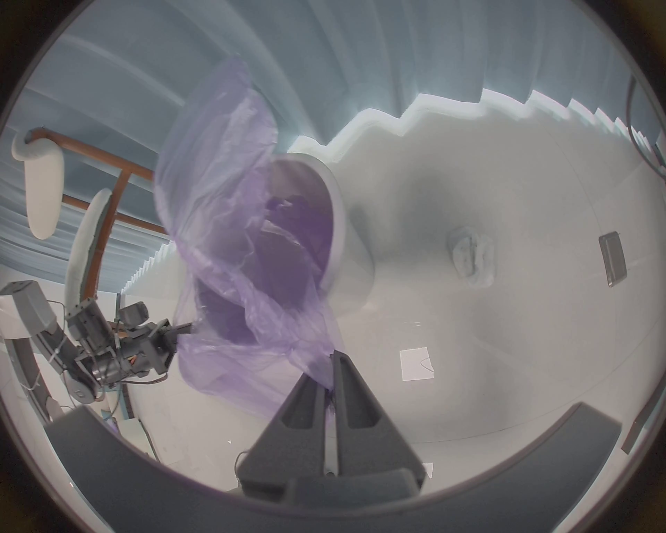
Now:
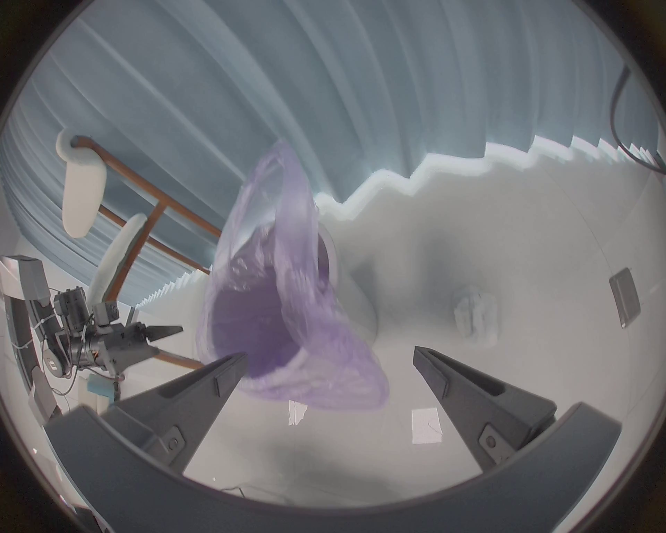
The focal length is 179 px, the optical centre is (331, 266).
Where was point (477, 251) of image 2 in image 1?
[471, 194]
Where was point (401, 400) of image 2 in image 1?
[403, 341]
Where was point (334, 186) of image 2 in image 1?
[316, 127]
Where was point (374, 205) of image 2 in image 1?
[361, 146]
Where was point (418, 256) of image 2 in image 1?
[412, 197]
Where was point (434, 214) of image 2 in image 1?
[426, 154]
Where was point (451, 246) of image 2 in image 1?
[445, 187]
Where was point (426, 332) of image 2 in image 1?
[423, 273]
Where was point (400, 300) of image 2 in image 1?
[395, 242]
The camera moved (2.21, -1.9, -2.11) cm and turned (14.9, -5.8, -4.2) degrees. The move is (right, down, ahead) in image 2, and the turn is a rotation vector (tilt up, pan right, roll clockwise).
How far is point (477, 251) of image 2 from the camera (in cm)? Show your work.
In image 1: (471, 194)
Lens distortion: too large to triangulate
Depth by eye ~ 31.8 cm
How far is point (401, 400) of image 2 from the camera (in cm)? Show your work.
In image 1: (403, 341)
Lens distortion: too large to triangulate
Depth by eye ~ 25.8 cm
